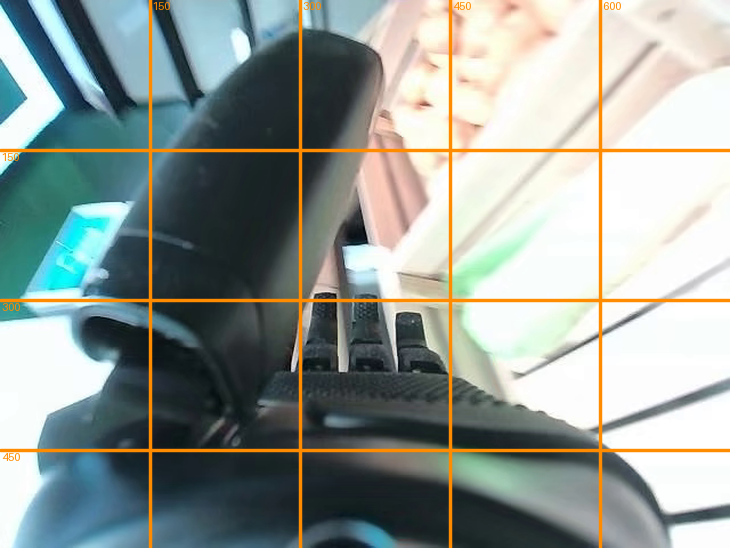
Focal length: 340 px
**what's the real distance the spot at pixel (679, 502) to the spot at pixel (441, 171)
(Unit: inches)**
16.0

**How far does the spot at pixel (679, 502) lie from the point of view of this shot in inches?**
9.7

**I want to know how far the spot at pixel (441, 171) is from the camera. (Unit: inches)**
19.0

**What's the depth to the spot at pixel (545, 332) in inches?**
13.8

